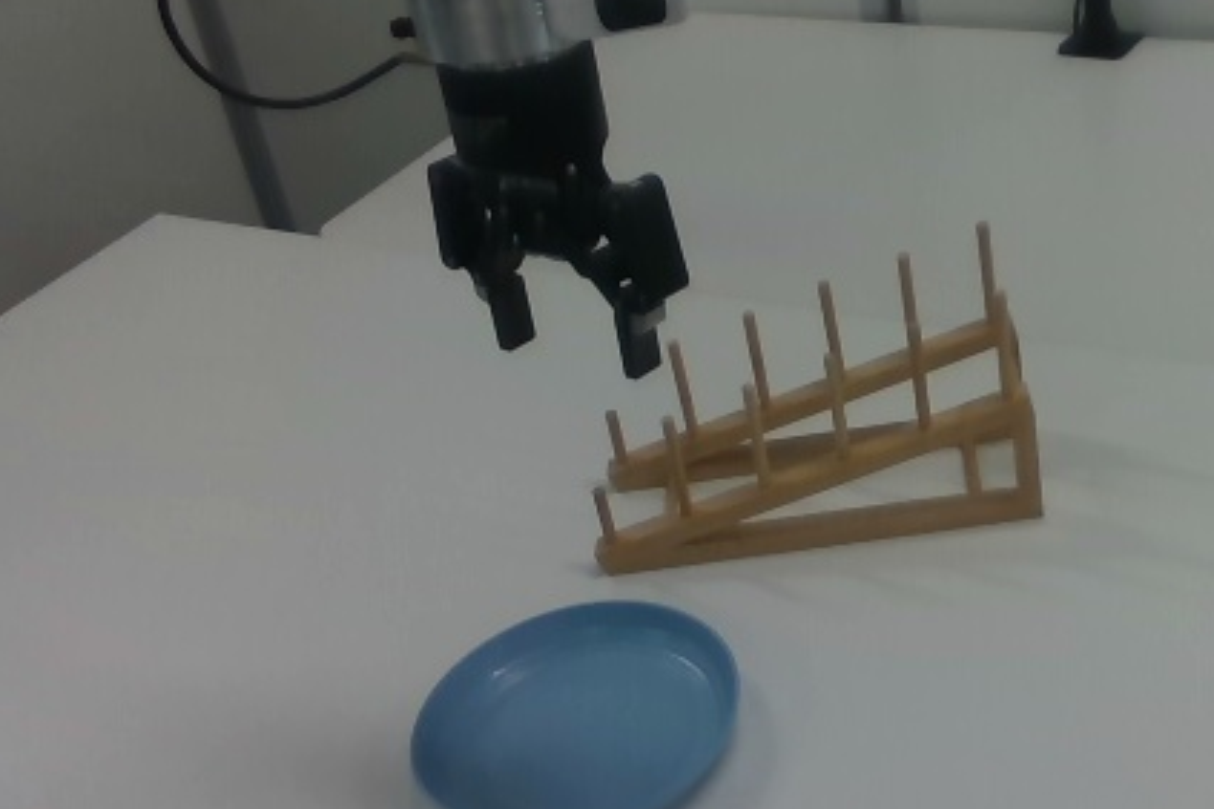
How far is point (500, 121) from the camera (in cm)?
81.1
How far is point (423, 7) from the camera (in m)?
0.79
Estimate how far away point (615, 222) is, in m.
0.83
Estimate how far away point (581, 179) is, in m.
0.83
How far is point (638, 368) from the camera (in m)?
0.87
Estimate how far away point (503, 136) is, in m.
0.81
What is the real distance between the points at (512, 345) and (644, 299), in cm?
12.2
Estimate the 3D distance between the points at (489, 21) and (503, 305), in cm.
18.0
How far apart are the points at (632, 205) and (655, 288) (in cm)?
4.2
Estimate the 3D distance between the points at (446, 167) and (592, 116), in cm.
10.1
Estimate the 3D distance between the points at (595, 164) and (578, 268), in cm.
5.1
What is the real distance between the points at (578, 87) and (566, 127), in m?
0.02
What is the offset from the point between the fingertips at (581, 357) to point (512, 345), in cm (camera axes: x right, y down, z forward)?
-3.9, -0.7, 1.9
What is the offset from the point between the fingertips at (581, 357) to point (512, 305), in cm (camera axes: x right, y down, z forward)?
-3.9, -2.8, 1.4
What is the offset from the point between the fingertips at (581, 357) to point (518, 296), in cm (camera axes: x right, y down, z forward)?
-3.6, -3.2, 1.6
